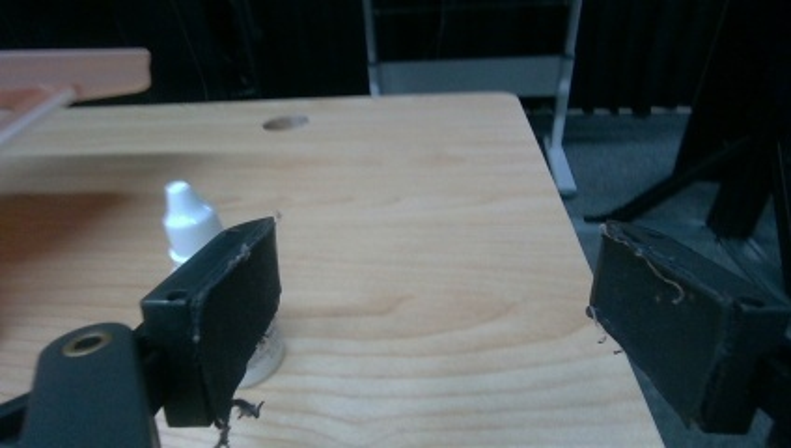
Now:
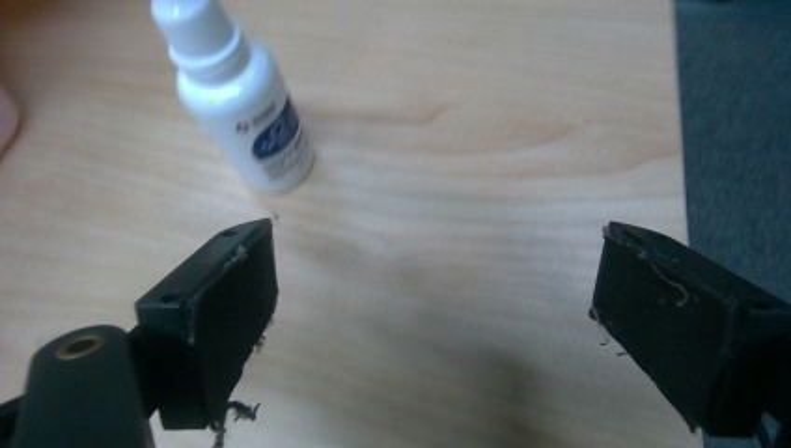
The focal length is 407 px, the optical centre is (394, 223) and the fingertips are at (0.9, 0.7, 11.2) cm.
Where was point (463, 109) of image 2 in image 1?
[418, 298]
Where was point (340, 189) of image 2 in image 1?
[309, 378]
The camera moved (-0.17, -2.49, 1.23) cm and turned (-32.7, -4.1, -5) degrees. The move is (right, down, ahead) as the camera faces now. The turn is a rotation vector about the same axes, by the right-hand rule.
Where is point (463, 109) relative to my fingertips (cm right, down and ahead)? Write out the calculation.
Match in image 1: (418, 298)
Lens distortion: small
With the camera's turn undone = (418, 298) rotated by (32.7, 4.1, 5) degrees = (454, 60)
Shift in y = 60 - 109 = -49 px
Pixels from centre = 60 - 223 = -163 px
Depth = (focal length × move down - pixels from centre × move ahead) / shift = (407 × (-2.49) - (-163) × 1.23) / (-49) = (-1013.43 - (-200.49)) / (-49) = -812.94 / (-49) = 16.6 cm
Right of the camera = (x - centre x) × depth / focal length = (463 - 394) × 16.6 / 407 = 2.8 cm
Down from the camera = (y - centre y) × depth / focal length = (109 - 223) × 16.6 / 407 = -4.6 cm
Offset = (right, down, depth) - fingertips = (2.8, -4.6, 16.6) - (0.9, 0.7, 11.2) = (1.9, -5.3, 5.4) cm
Between the fingers? no
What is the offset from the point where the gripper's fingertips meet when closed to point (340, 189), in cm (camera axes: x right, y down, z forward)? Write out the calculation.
Match in image 1: (309, 378)
Lens distortion: small
With the camera's turn undone = (309, 378) rotated by (32.7, 4.1, 5) degrees = (340, 131)
Shift in y = 131 - 189 = -58 px
Pixels from centre = 131 - 223 = -92 px
Depth = (focal length × move down - pixels from centre × move ahead) / shift = (407 × (-2.49) - (-92) × 1.23) / (-58) = (-1013.43 - (-113.16)) / (-58) = -900.27 / (-58) = 15.5 cm
Right of the camera = (x - centre x) × depth / focal length = (340 - 394) × 15.5 / 407 = -2.1 cm
Down from the camera = (y - centre y) × depth / focal length = (189 - 223) × 15.5 / 407 = -1.3 cm
Offset = (right, down, depth) - fingertips = (-2.1, -1.3, 15.5) - (0.9, 0.7, 11.2) = (-3.0, -2.0, 4.3) cm
Between the fingers? no
